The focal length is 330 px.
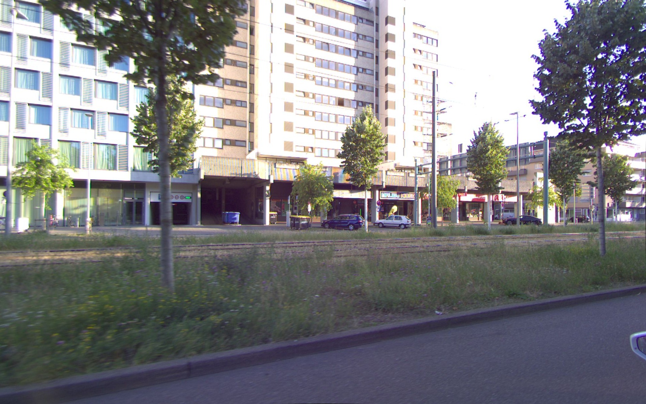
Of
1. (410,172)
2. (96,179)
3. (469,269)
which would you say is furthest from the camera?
(410,172)

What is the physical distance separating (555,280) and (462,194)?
156 feet

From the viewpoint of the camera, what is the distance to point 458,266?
6.09m

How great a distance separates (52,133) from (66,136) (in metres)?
0.96

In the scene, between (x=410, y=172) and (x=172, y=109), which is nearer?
(x=172, y=109)

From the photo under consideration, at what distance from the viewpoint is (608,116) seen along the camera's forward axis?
8.71 m

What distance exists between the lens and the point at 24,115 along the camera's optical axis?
28.2 meters

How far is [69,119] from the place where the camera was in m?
29.8

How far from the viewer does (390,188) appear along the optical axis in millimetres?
44895

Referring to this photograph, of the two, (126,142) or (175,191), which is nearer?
(126,142)

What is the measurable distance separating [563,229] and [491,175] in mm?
6170

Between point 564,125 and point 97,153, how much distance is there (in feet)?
116

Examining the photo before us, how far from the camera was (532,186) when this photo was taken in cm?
5612

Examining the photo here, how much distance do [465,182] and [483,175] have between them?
93.5 feet

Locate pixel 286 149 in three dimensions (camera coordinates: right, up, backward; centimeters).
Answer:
(-567, 756, -4791)

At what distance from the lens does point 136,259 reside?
6.45 meters

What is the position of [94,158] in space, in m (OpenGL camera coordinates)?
(-21.35, 4.05, -30.55)

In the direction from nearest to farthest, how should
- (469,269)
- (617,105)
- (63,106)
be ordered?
(469,269) < (617,105) < (63,106)

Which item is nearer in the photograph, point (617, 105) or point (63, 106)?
point (617, 105)

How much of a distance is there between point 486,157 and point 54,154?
2977 cm

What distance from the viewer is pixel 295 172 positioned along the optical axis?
3318cm

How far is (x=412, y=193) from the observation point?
152ft

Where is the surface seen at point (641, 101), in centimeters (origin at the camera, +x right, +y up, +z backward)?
(734, 230, -770)
